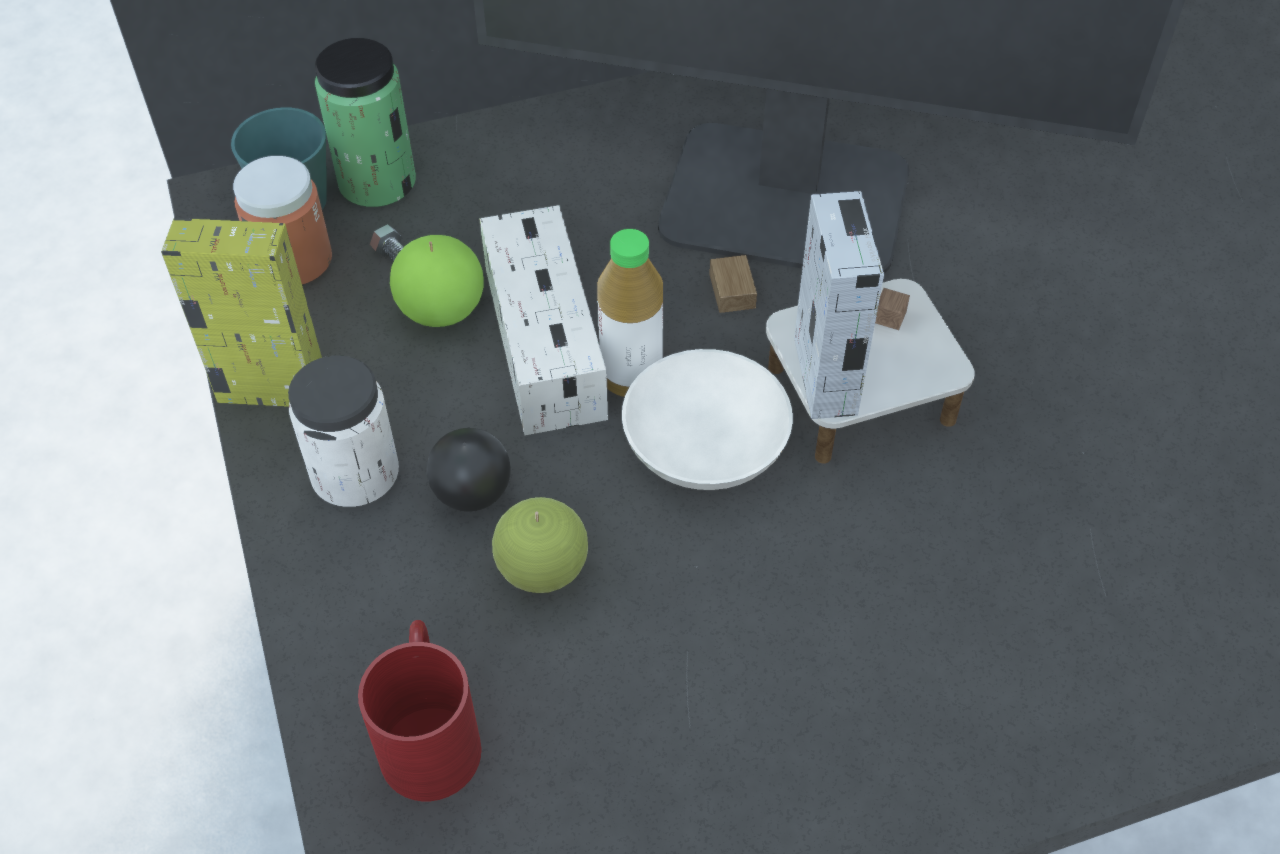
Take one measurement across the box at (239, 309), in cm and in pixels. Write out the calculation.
Physical size ≈ 9.6 cm
Edges: (188, 324), (303, 292)
Apparent size = √((303 − 188)² + (324 − 292)²) = 119 px
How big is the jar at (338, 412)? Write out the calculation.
Physical size ≈ 12.6 cm
Edges: (321, 358), (367, 503)
Apparent size = √((367 − 321)² + (503 − 358)²) = 152 px
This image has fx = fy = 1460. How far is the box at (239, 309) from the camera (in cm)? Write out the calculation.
Depth = focal length × physical size ÷ apparent size = 1460 × 9.6 ÷ 119 = 117.8 cm
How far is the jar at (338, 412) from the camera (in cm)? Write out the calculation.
Depth = focal length × physical size ÷ apparent size = 1460 × 12.6 ÷ 152 = 121.0 cm
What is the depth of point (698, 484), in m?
1.151
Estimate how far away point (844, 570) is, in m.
1.148
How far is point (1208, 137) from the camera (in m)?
1.451
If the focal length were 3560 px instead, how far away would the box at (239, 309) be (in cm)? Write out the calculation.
Depth = focal length × physical size ÷ apparent size = 3560 × 9.6 ÷ 119 = 287.2 cm
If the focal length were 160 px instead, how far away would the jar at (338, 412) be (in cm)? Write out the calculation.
Depth = focal length × physical size ÷ apparent size = 160 × 12.6 ÷ 152 = 13.3 cm
